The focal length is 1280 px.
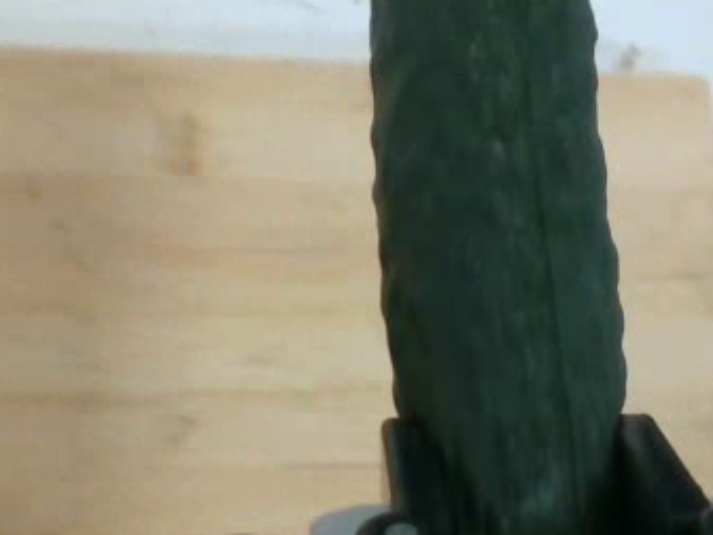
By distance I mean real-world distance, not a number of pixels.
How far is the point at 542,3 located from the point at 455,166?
0.097 feet

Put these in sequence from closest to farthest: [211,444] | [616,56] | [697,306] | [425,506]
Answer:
[425,506] → [211,444] → [697,306] → [616,56]

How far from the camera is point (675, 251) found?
0.45 meters

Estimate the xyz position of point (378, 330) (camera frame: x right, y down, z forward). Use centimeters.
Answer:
(0.7, 2.0, 41.7)

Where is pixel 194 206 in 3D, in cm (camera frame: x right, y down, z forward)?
(-5.3, -2.0, 42.0)

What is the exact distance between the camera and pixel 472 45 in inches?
7.74

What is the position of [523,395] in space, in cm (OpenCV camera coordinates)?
(2.4, 1.9, 18.5)

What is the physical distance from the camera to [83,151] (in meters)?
0.42

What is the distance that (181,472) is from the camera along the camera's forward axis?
388 mm

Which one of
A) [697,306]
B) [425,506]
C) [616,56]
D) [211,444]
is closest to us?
[425,506]

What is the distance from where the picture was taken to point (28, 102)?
0.42 m

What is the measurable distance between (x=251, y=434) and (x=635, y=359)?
13.2 centimetres

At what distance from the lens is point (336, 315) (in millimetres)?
416

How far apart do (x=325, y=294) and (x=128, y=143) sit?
82 mm

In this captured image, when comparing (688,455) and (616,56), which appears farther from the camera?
(616,56)

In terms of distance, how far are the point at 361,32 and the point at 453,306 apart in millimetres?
301

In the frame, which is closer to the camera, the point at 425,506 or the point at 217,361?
the point at 425,506

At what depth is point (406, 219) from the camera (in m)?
0.20

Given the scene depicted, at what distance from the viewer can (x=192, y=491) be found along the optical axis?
15.20 inches

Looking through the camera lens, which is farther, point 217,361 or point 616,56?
point 616,56

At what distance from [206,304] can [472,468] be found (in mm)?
234

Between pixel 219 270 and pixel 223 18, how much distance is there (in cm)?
10.6

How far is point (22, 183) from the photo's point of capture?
411 mm
